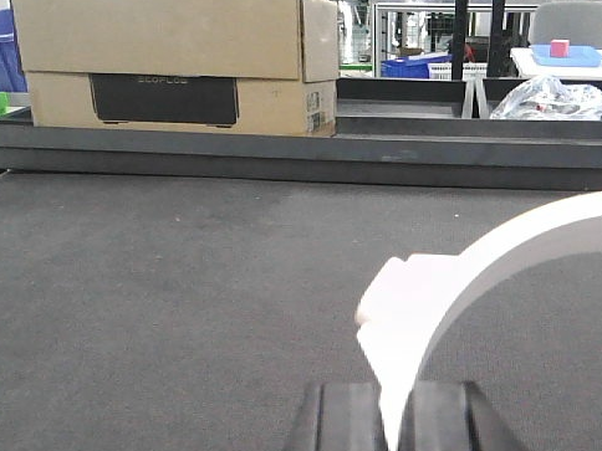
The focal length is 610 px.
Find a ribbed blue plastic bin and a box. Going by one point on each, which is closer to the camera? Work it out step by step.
Ribbed blue plastic bin: pixel (9, 78), depth: about 171.8 cm
Box: pixel (133, 57), depth: about 101.7 cm
Comparison: 101.7 < 171.8
Closer: box
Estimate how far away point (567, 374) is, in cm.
58.0
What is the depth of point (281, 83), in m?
1.01
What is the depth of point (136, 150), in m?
1.06
